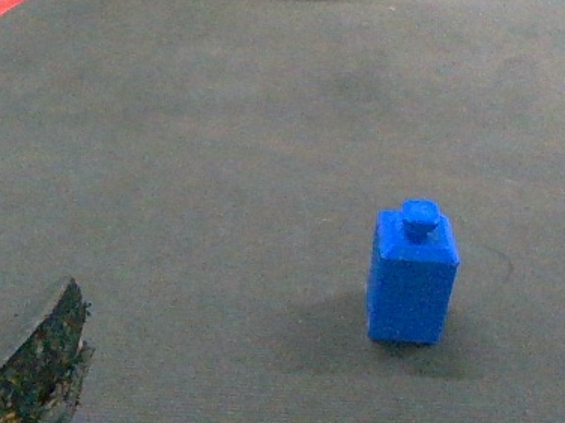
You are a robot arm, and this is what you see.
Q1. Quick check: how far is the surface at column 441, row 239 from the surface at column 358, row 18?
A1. 68.9 centimetres

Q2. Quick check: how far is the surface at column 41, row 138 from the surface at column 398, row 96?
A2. 40.1 centimetres

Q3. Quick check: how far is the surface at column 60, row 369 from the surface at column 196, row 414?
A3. 27.3 centimetres

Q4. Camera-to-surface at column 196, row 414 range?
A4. 34.9 centimetres

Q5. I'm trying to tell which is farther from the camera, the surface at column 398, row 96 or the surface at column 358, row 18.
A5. the surface at column 358, row 18

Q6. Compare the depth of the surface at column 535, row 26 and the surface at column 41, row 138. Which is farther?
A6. the surface at column 535, row 26

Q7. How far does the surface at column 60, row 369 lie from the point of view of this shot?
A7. 9.1 centimetres

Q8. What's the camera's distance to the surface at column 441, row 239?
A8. 36.4 centimetres

